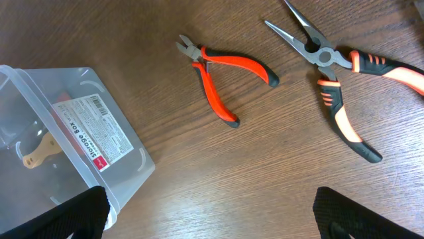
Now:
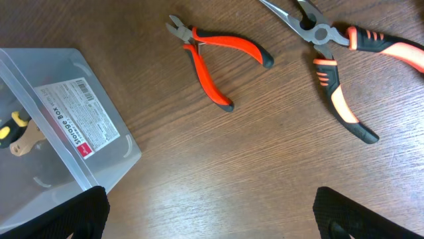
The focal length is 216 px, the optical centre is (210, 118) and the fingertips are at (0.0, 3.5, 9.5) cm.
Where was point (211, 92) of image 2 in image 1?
[218, 108]
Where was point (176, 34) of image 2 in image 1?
[185, 53]
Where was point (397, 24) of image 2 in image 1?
[398, 49]
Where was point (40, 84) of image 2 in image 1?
[57, 101]
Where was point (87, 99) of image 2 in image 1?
[101, 113]
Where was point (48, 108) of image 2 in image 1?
[65, 123]
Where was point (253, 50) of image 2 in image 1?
[259, 69]
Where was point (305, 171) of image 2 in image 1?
[309, 188]
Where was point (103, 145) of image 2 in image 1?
[117, 158]
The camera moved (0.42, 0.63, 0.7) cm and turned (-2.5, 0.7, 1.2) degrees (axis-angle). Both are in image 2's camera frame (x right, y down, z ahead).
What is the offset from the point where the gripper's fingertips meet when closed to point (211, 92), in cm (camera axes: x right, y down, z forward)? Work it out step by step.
In image 1: (218, 108)
Lens distortion: small
Without the rotation = (218, 108) rotated by (2.5, -0.7, -1.2) degrees = (215, 98)
Disparity in y = 98 - 92 = 6 px, too small to triangulate
Estimated depth: about 22.6 cm
Right of the camera = (x - centre x) * depth / focal length = (211 - 210) * 22.6 / 216 = 0.1 cm
Down from the camera = (y - centre y) * depth / focal length = (92 - 118) * 22.6 / 216 = -2.7 cm
Offset = (right, down, depth) - fingertips = (0.1, -2.7, 22.6) - (0.0, 3.5, 9.5) = (0.1, -6.2, 13.1) cm
Would closing now pinch that exact spot? no
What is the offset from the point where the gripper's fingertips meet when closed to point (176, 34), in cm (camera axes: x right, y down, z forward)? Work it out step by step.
In image 1: (185, 53)
Lens distortion: small
Without the rotation = (185, 53) rotated by (2.5, -0.7, -1.2) degrees = (180, 43)
Disparity in y = 43 - 34 = 9 px, too small to triangulate
Estimated depth: about 21.8 cm
Right of the camera = (x - centre x) * depth / focal length = (176 - 210) * 21.8 / 216 = -3.4 cm
Down from the camera = (y - centre y) * depth / focal length = (34 - 118) * 21.8 / 216 = -8.5 cm
Offset = (right, down, depth) - fingertips = (-3.4, -8.5, 21.8) - (0.0, 3.5, 9.5) = (-3.4, -12.0, 12.3) cm
Would closing now pinch that exact spot? no
